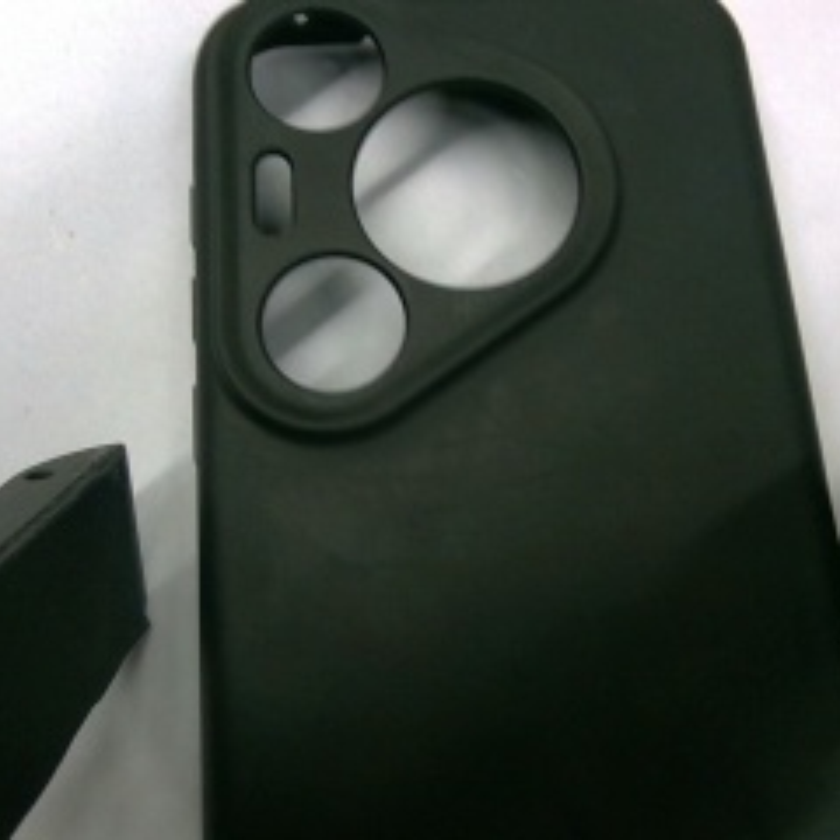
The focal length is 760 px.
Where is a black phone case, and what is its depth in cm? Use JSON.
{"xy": [526, 635], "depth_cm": 9.2}
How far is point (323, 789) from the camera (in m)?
0.09
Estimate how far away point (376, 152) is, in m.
0.11
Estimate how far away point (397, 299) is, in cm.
10.9
